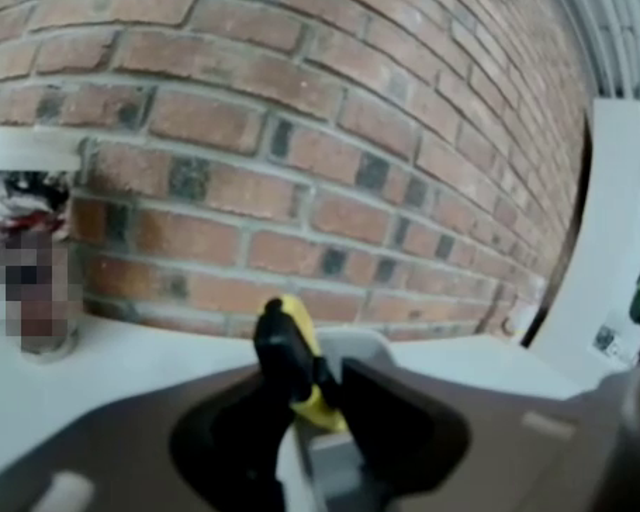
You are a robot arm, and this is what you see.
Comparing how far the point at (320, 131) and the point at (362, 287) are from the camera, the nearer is the point at (320, 131).
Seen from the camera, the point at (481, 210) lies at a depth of 33.3cm.
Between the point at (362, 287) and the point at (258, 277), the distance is 14.1cm.
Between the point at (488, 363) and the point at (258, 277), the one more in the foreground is the point at (258, 277).
